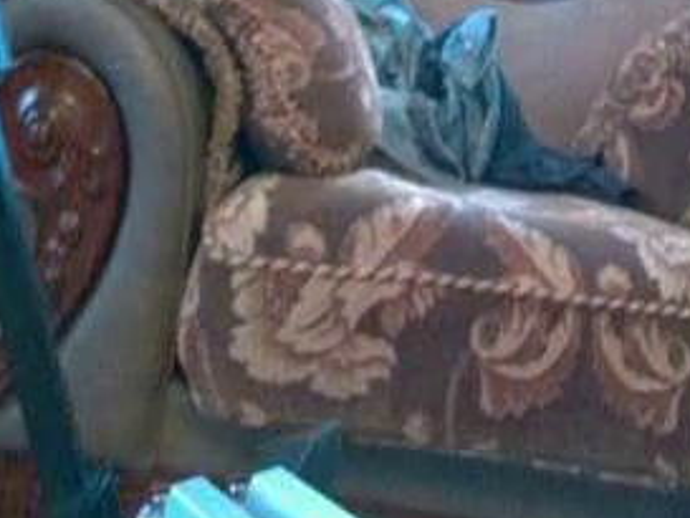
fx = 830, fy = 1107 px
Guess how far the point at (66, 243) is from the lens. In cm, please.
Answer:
101.5 centimetres
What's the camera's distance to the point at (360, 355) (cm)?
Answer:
97.9 centimetres
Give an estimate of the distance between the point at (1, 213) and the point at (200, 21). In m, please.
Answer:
0.575 metres
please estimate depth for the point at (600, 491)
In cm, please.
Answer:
103.3 centimetres
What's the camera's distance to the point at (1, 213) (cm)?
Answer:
48.6 centimetres
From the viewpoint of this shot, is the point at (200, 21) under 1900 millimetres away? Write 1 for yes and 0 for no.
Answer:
1
